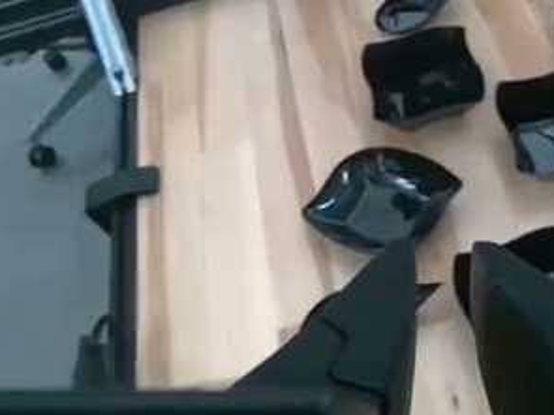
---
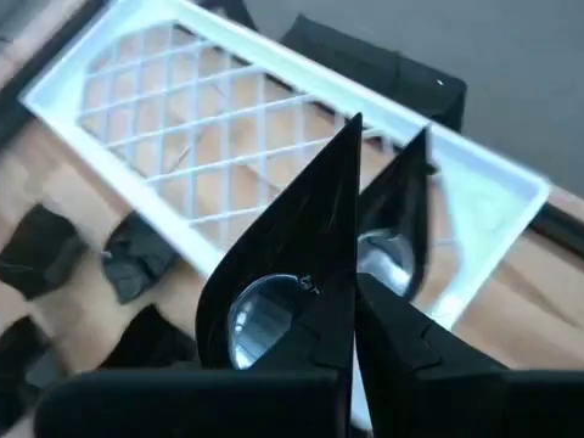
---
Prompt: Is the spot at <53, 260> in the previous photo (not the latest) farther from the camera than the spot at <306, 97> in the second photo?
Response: yep

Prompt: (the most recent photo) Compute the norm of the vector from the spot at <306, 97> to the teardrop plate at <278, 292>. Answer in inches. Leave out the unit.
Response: 6.3

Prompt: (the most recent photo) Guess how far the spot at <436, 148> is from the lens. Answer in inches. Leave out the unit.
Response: 8.1

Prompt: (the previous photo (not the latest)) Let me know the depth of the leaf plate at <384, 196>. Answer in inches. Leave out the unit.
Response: 17.1

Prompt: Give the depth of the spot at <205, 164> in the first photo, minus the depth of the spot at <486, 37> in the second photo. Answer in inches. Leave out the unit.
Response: -27.9

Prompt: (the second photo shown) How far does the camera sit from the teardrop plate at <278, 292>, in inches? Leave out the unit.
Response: 4.6

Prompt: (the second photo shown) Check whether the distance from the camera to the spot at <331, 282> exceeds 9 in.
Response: nope

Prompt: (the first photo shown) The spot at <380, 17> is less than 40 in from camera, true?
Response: yep

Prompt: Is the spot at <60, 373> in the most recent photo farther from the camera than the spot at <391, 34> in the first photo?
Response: nope

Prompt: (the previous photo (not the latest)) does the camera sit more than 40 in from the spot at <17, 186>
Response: yep

